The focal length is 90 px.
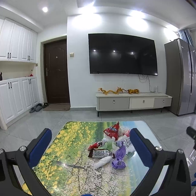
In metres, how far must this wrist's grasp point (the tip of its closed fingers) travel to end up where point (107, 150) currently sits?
0.283

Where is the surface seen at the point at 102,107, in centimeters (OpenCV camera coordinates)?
(7.8, 16.8, 173.8)

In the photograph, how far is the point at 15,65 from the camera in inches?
59.01

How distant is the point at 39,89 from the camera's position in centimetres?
236.9

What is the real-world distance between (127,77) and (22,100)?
8.154 feet

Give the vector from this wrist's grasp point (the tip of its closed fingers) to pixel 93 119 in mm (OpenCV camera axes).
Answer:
(-79, 353, 1574)

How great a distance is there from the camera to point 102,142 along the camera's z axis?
35.5 centimetres

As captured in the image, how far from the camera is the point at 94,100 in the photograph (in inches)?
79.91

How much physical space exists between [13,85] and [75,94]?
57.90 inches

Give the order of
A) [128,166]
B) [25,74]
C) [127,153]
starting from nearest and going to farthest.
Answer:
[128,166]
[127,153]
[25,74]

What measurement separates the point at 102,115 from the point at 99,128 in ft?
4.242

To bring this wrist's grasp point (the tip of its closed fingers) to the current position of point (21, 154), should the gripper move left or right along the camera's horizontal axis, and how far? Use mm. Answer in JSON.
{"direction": "left", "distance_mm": 56}

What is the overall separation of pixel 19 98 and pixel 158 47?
358.2 cm

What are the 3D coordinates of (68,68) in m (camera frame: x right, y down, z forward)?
(-0.619, -0.655, 1.867)

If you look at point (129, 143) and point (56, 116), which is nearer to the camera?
point (129, 143)

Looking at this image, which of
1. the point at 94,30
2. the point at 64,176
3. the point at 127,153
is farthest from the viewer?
the point at 94,30

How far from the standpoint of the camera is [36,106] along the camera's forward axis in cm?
216.4

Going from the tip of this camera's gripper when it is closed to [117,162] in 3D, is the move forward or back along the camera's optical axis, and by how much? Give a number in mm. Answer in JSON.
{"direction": "forward", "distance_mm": 138}

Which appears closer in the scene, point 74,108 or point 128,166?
point 128,166

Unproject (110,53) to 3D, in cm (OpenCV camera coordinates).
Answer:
(26.7, -89.9, 171.8)

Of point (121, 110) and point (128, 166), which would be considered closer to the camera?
point (128, 166)

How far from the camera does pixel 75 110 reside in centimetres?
208.8

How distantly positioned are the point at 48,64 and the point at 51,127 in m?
2.012

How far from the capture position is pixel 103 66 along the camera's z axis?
178.5 centimetres

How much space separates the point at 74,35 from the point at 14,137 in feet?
7.631

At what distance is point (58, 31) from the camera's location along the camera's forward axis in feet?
6.418

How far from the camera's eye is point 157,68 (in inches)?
69.87
